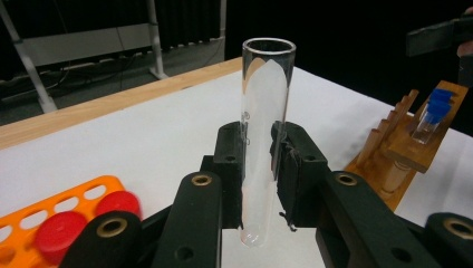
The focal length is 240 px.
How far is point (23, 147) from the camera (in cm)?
31.5
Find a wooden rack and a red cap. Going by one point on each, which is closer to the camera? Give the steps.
Wooden rack: at (393, 156), depth ≈ 22.8 cm
Red cap: at (121, 200), depth ≈ 20.4 cm
Comparison: 20.4 < 22.8
Answer: red cap
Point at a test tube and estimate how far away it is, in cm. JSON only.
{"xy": [263, 66], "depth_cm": 6.7}
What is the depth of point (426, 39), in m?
0.252
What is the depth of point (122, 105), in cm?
44.6
